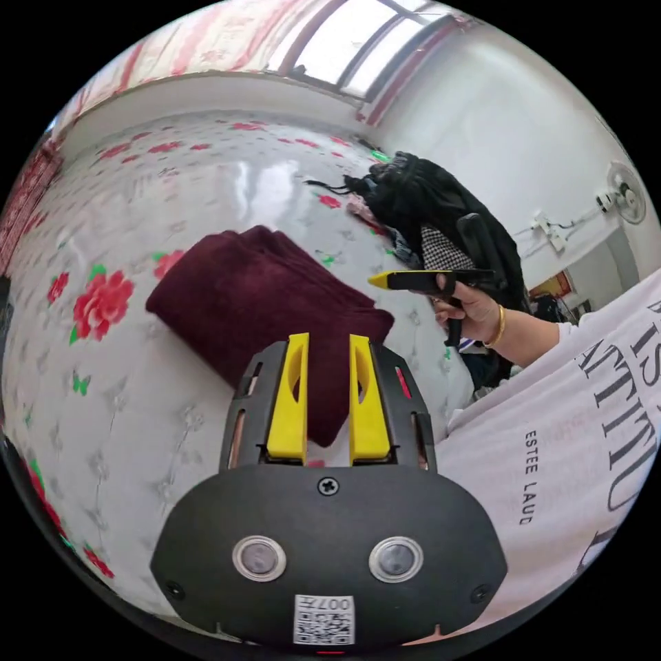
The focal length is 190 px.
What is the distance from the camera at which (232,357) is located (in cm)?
19.6

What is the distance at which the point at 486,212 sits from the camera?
0.373m

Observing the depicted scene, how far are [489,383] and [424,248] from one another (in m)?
0.460

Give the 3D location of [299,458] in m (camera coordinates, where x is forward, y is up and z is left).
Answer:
(0.060, -0.043, 0.012)

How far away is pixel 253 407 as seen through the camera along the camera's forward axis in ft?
0.241

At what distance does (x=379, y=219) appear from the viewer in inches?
19.14

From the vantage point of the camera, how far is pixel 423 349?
375mm

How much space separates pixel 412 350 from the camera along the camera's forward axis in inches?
14.18

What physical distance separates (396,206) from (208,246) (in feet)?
1.528

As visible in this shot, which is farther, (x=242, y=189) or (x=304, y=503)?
(x=242, y=189)

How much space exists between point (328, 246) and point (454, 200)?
0.385 meters

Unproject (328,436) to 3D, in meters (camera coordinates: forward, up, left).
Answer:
(0.201, -0.113, 0.005)

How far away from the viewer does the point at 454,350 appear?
1.413 feet

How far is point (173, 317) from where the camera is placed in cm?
17.2

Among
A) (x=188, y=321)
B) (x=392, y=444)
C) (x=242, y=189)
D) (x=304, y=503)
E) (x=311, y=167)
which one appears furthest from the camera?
(x=311, y=167)

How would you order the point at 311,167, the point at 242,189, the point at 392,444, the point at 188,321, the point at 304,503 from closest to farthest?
the point at 304,503 → the point at 392,444 → the point at 188,321 → the point at 242,189 → the point at 311,167

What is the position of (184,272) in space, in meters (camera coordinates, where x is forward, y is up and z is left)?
(0.171, 0.071, 0.166)

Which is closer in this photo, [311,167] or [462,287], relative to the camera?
[462,287]

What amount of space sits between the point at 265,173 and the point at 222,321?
1.682 feet

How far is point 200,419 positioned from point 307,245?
1.123ft

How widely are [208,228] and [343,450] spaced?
428mm

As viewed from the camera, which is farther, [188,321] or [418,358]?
[418,358]

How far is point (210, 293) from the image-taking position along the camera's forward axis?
0.612ft
